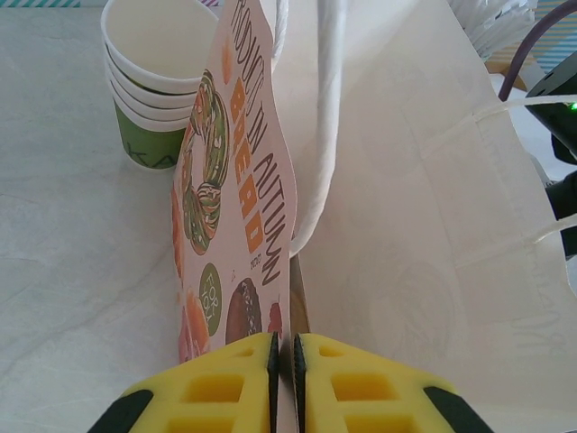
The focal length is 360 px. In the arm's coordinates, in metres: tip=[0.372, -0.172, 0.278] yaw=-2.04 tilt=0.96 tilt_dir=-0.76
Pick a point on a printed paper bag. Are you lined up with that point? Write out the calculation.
Printed paper bag: at (233, 191)
Where the gripper would land, going straight down: (173, 376)
Offset right in the image ~ -0.009 m, after correcting for the viewing angle (in raw pixels, the point is right of the landing spot)
Offset up in the image ~ 0.064 m
Image right, in the arm's axes = (cos(yaw), sin(yaw)) = (cos(-2.04), sin(-2.04)) = (-0.452, -0.892)
Image up, in the arm's axes = (-sin(yaw), cos(yaw)) = (0.892, -0.452)
Move = offset right * image right + offset up * image up = -0.009 * (-0.452, -0.892) + 0.064 * (0.892, -0.452) = (0.061, -0.021) m
New position = tip + move = (0.372, -0.172) + (0.061, -0.021) = (0.433, -0.193) m
Length of the move = sqrt(0.061**2 + (-0.021)**2) = 0.065 m
Lined up (within 0.02 m)? 0.065 >= 0.02, so no
